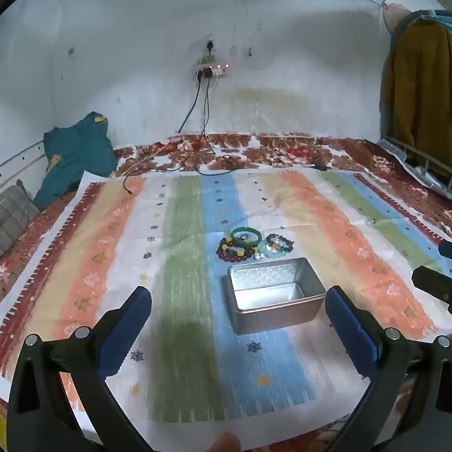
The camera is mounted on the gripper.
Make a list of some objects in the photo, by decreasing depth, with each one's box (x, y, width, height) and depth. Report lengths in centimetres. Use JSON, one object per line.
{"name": "power strip", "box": [192, 55, 38, 24], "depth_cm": 83.1}
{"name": "teal pillow", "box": [33, 112, 85, 97], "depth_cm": 78.9}
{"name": "green bangle", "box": [230, 227, 32, 20], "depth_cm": 48.9}
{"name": "silver metal box", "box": [224, 258, 101, 77], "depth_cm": 36.7}

